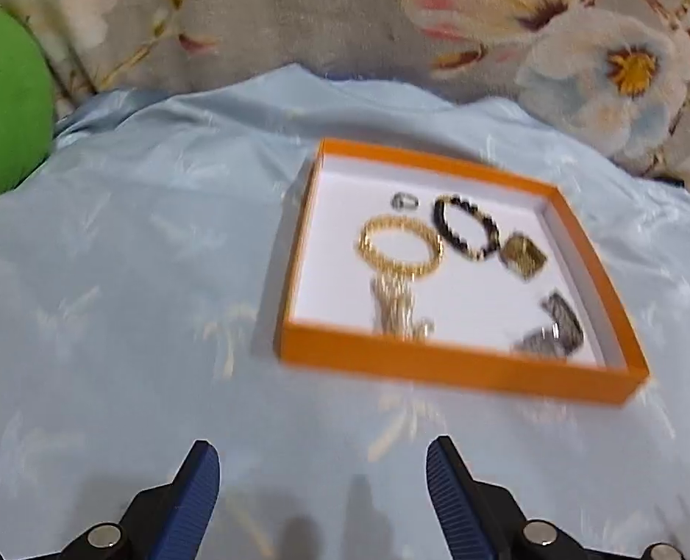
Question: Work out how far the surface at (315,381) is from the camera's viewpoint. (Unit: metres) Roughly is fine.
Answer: Approx. 0.21 m.

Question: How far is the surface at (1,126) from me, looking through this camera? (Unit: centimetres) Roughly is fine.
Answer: Approx. 31 cm.

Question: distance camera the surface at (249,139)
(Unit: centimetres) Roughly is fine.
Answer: Approx. 37 cm.

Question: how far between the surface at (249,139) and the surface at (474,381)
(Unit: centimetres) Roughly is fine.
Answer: Approx. 27 cm.

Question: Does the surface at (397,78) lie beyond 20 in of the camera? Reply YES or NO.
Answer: NO.

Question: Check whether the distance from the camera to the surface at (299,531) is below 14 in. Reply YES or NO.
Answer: YES.

